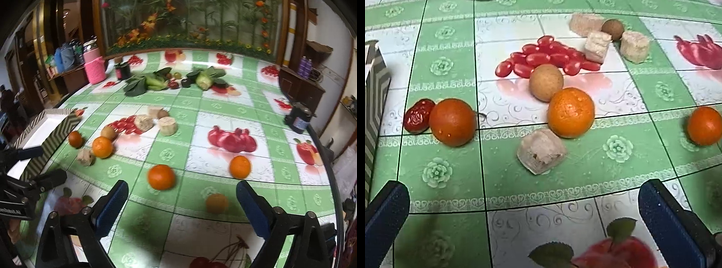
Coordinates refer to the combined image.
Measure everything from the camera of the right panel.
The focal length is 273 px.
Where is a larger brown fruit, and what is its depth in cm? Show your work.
Location: (546, 82)
Edges: (531, 95), (558, 68)
Span in the image = sqrt((558 - 531)^2 + (95 - 68)^2) = 38 px
Real span: about 2.8 cm
Depth = focal length * real span / span in the image = 273 * 2.8 / 38 = 20.1 cm
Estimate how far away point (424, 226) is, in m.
0.143
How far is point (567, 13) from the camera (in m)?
0.291
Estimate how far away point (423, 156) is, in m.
0.175
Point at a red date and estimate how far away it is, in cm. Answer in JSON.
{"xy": [419, 115], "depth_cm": 17.8}
